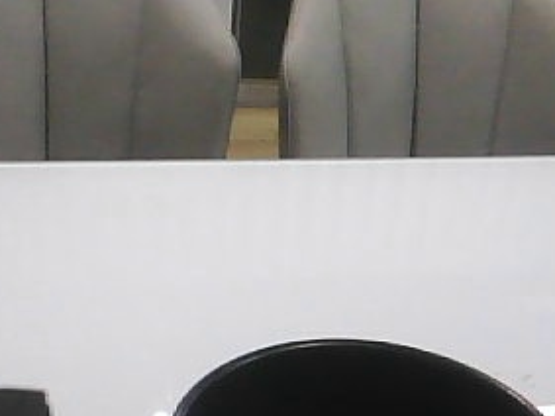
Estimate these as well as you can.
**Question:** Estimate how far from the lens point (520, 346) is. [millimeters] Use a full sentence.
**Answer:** Measured from the camera, point (520, 346) is 646 mm away.

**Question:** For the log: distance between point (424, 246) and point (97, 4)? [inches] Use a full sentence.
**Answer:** Point (97, 4) lies at a distance from point (424, 246) of about 27.3 in.

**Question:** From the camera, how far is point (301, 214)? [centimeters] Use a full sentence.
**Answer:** In this image, the depth of point (301, 214) is roughly 81.6 cm.

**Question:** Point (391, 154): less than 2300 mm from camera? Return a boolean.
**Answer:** True

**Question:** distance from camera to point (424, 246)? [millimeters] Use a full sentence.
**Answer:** The camera sees point (424, 246) at a depth of 777 mm.

